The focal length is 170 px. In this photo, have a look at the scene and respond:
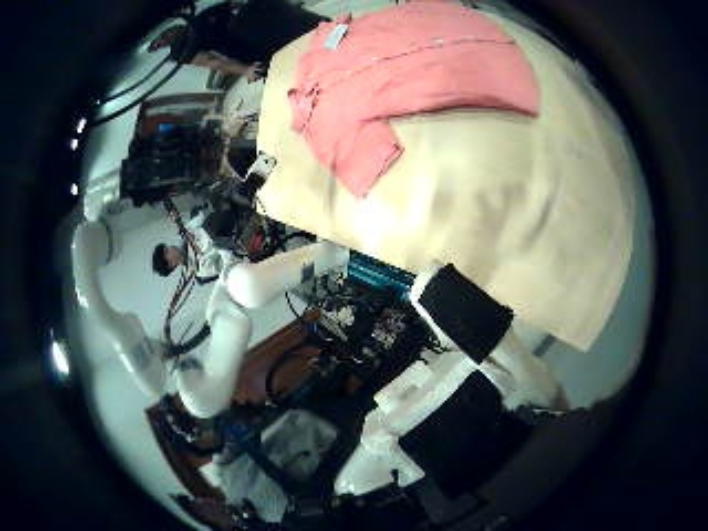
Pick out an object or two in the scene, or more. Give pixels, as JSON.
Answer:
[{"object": "shirt", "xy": [410, 89]}]

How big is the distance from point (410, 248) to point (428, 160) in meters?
0.183

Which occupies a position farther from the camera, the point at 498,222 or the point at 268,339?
the point at 268,339

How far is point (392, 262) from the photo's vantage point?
0.382 m

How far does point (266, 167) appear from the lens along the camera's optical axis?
198mm

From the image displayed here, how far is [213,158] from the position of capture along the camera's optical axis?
0.151 metres

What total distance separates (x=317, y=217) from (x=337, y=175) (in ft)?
0.467

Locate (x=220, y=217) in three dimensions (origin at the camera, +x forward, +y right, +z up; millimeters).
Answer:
(185, -172, 58)

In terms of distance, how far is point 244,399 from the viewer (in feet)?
3.309

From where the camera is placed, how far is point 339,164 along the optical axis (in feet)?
1.197

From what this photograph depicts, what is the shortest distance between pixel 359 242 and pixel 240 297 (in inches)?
12.01

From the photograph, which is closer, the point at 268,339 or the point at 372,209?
the point at 372,209

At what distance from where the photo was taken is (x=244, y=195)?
0.658ft

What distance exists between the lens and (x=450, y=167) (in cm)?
24.5

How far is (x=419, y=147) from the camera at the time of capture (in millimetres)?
264

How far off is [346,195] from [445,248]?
0.260 m

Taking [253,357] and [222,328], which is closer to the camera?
[222,328]

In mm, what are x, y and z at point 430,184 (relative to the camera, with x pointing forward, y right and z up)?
(278, 155, 144)
